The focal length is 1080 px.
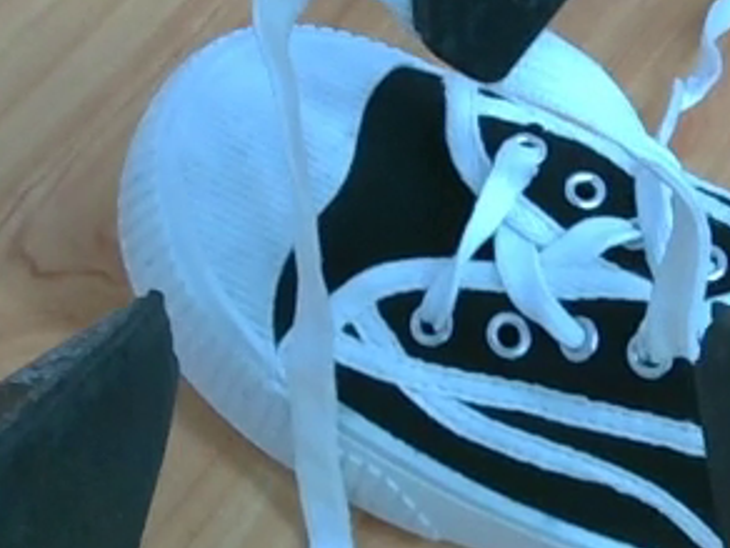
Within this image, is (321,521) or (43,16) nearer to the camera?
(321,521)

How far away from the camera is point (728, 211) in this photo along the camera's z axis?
21.4 cm

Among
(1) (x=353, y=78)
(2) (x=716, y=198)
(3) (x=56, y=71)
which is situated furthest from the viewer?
(3) (x=56, y=71)

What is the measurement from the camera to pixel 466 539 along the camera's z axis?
23.5 centimetres

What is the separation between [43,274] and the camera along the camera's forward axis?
0.861 ft

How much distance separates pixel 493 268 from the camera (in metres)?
0.22

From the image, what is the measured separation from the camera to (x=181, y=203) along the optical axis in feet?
0.75

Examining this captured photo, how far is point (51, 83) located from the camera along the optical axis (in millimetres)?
279

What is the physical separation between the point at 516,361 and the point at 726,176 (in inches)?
4.35

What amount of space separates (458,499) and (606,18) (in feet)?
0.49

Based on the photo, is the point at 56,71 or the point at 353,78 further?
the point at 56,71

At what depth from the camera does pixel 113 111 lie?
27.8cm

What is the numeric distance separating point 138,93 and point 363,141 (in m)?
0.08

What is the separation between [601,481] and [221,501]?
0.09m

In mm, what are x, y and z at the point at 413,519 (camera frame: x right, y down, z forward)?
(11, 52, 235)

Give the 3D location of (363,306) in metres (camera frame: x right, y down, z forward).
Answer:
(0.000, 0.006, 0.220)

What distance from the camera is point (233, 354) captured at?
0.23 m
